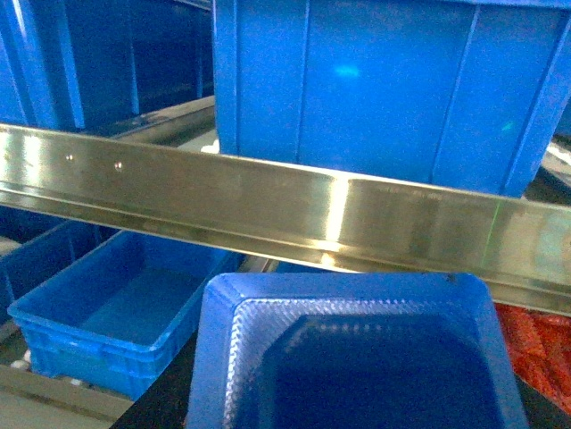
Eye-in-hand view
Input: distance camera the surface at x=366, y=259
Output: About 13.1 inches.
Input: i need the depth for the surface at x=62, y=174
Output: About 14.9 inches.
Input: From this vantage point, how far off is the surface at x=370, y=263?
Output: About 13.1 inches.
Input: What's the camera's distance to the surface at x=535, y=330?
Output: About 31.0 inches.
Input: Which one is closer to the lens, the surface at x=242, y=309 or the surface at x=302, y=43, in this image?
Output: The surface at x=242, y=309.
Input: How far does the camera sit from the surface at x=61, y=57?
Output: About 14.6 inches.
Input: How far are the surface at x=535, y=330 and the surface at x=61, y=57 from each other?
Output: About 38.1 inches.
